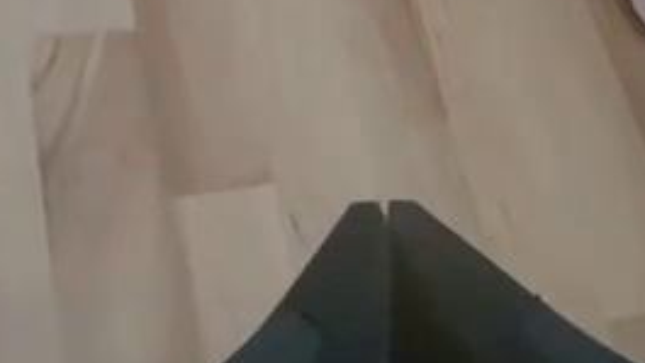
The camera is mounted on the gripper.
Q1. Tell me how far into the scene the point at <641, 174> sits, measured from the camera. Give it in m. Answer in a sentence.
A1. The camera sees the point at <641, 174> at a depth of 0.407 m.

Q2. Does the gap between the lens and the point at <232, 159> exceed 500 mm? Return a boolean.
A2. False

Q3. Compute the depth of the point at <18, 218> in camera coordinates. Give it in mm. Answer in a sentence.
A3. In camera coordinates, the point at <18, 218> has a depth of 302 mm.

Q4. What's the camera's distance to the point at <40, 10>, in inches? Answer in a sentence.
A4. The depth of the point at <40, 10> is 13.1 in.

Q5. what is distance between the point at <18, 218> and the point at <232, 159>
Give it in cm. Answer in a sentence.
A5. The distance separating the point at <18, 218> and the point at <232, 159> is roughly 8.9 cm.

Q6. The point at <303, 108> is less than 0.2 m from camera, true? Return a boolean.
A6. False

